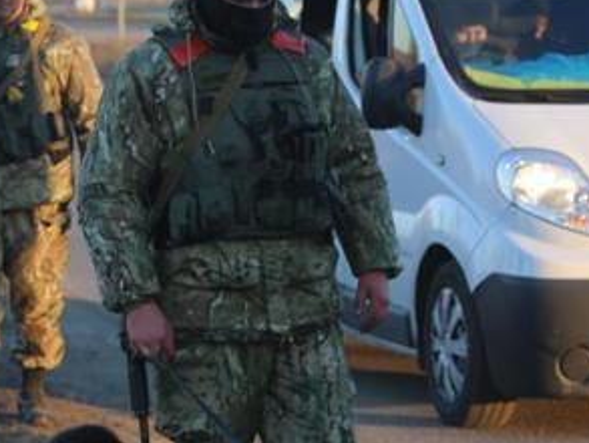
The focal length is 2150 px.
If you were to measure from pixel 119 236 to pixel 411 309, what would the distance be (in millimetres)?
4198

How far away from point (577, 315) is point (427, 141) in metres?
1.18

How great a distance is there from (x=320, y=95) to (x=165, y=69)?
0.38 meters

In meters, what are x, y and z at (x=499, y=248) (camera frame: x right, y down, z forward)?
(0.79, 0.10, 8.29)

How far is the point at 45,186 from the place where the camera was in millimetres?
8345

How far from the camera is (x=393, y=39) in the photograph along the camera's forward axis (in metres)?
9.37

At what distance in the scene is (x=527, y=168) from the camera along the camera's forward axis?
8.29 m

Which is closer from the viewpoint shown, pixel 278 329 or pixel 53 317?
pixel 278 329

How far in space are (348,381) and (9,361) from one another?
5129mm

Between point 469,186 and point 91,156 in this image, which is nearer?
point 91,156

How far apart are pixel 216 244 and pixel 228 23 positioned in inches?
20.8

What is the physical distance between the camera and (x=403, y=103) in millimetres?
8849

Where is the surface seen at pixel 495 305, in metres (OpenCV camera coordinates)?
(0.78, 0.32, 8.28)

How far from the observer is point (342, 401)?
5254mm

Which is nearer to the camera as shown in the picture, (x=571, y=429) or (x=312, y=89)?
(x=312, y=89)

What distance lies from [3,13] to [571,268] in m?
2.38

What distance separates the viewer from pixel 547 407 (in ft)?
30.0

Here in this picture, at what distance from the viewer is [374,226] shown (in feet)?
17.4

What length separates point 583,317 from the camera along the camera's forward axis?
8122 mm

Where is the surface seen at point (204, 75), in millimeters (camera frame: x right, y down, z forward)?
(-214, -346, 5104)

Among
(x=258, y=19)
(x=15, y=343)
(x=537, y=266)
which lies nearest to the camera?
(x=258, y=19)

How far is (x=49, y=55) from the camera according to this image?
330 inches

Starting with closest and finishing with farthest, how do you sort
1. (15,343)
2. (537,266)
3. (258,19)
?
1. (258,19)
2. (537,266)
3. (15,343)
